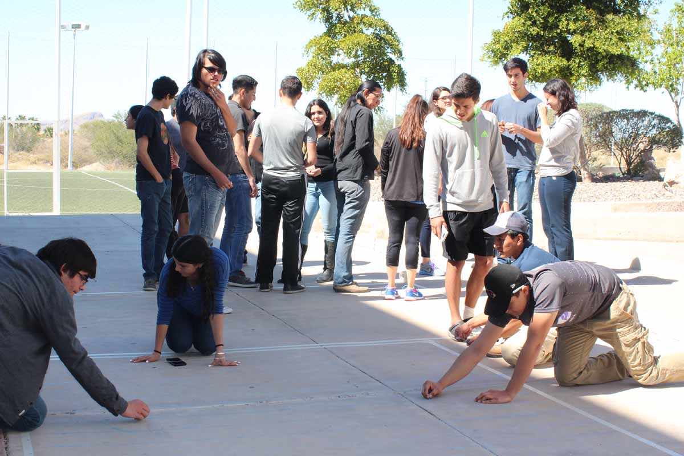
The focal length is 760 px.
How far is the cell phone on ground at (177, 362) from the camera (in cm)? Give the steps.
Opposite edges: (167, 361), (185, 362)
Actual size: about 11.8 cm
Size in pixels = sqrt((185 - 167)^2 + (362 - 361)^2) = 18 px
Distance from the camera = focal length * actual size / size in pixels = 760 * 11.8 / 18 = 498.2 cm
